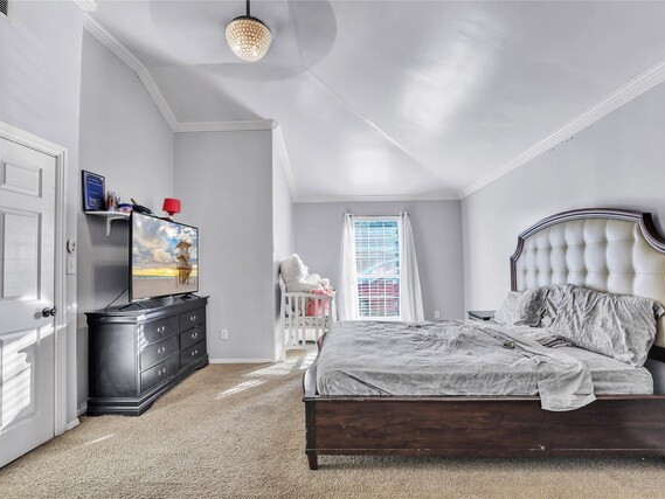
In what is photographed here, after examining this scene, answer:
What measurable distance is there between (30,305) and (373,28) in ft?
9.38

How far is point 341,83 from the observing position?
3276mm

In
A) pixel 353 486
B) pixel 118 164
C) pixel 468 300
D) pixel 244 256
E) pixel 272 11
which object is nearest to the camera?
pixel 353 486

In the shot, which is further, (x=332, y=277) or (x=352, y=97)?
(x=332, y=277)

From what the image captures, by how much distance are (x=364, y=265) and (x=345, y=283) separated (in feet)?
1.56

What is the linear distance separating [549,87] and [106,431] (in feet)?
12.4

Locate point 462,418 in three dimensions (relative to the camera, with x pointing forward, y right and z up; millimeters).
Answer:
(1834, 671, -879)

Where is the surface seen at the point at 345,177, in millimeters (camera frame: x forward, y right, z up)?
(5196, 185, 1072)

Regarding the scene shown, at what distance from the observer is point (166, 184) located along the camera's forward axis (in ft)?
12.8

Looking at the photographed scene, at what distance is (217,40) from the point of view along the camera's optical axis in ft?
9.73

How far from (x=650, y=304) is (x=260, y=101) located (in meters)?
3.62

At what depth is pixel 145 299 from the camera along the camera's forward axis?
288 centimetres

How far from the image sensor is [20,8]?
2049mm

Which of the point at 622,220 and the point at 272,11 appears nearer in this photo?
the point at 622,220

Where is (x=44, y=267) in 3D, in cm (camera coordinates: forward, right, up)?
(220, -184, -11)

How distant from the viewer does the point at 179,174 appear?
407cm

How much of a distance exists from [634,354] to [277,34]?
3207 mm

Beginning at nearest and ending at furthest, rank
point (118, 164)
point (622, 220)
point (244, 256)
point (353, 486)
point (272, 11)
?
point (353, 486) → point (622, 220) → point (272, 11) → point (118, 164) → point (244, 256)

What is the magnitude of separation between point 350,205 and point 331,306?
2326 millimetres

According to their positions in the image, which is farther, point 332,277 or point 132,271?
point 332,277

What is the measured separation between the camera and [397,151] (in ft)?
14.8

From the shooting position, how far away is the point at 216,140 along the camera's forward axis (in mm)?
4080

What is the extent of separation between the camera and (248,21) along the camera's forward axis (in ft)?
7.96
